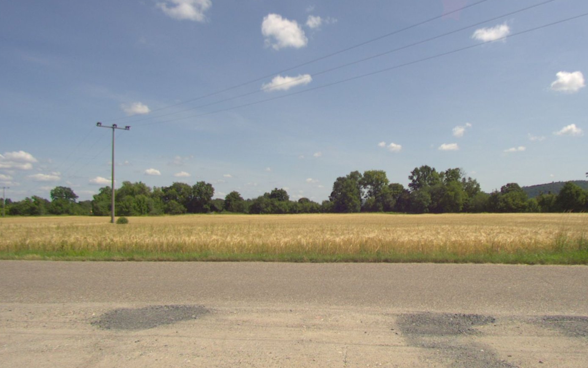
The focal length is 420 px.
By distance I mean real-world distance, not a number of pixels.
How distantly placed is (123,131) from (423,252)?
5346 centimetres

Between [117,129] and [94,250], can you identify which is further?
[117,129]

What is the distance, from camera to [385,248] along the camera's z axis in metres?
12.2

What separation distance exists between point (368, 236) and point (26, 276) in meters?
8.48

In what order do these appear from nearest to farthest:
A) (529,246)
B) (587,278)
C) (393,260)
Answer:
1. (587,278)
2. (393,260)
3. (529,246)

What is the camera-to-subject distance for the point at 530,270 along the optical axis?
842 centimetres

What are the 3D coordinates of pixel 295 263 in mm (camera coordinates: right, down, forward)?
(68, 1991, 10872)

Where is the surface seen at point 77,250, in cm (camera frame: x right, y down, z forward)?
(-666, 203, 1364)

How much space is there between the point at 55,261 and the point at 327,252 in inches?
299

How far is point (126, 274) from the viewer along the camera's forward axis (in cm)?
930

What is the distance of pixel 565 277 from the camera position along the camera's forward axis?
738 centimetres

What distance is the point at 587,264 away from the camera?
362 inches

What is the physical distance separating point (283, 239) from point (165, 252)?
371 centimetres

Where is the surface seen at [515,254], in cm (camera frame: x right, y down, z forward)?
(569, 175, 1026)

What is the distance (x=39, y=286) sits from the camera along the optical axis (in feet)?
26.8

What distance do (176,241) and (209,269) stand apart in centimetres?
419

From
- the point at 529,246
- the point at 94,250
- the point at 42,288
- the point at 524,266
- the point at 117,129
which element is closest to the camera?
the point at 42,288

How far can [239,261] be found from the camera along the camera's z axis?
11.3 metres

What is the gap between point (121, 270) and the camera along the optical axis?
9.78 m

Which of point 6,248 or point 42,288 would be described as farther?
point 6,248

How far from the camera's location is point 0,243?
15174 mm

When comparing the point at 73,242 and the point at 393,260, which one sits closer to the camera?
the point at 393,260

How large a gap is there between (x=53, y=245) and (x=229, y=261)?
713 cm
